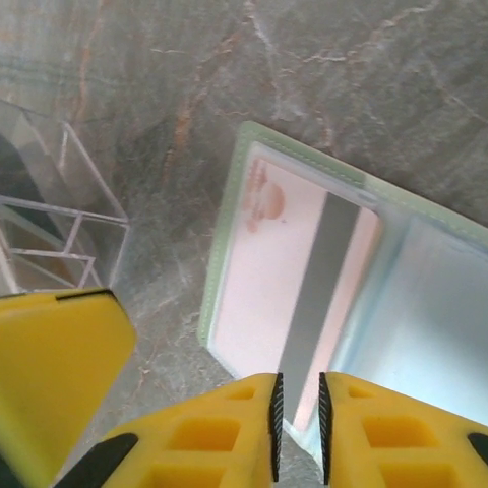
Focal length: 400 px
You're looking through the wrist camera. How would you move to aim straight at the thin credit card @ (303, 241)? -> Just 0.0 inches right and 0.4 inches up.
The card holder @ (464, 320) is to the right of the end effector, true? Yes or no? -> yes
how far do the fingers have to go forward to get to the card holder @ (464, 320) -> Looks like 0.7 inches.
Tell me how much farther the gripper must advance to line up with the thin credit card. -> Close to 2.3 inches.
